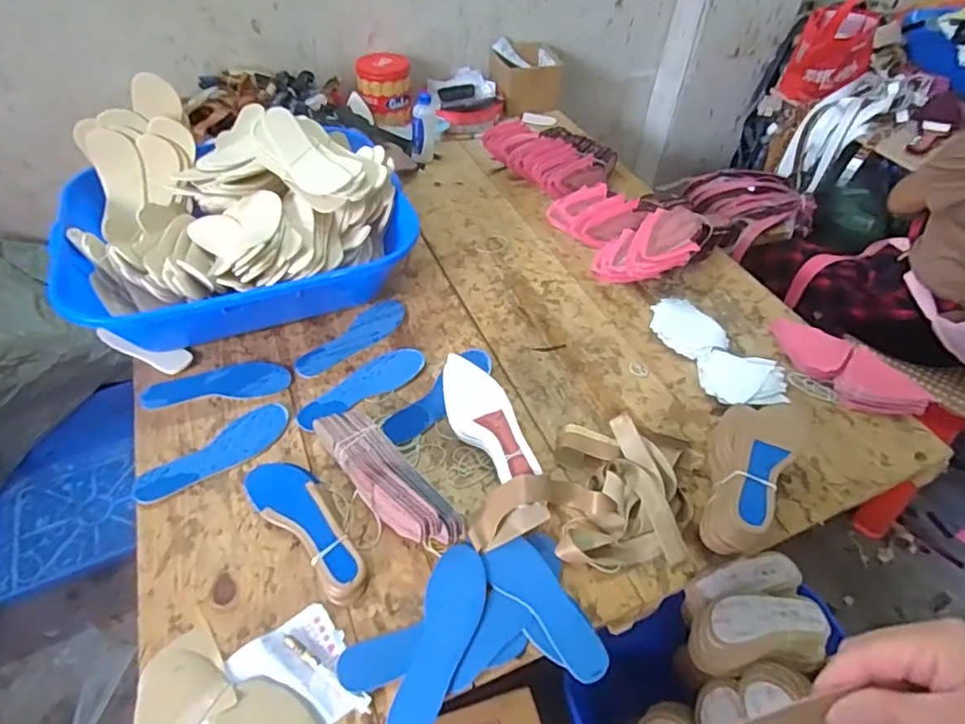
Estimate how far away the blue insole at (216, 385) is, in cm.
102.2
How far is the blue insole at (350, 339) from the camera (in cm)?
110.4
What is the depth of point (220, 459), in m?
0.914
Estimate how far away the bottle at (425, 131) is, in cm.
152.9
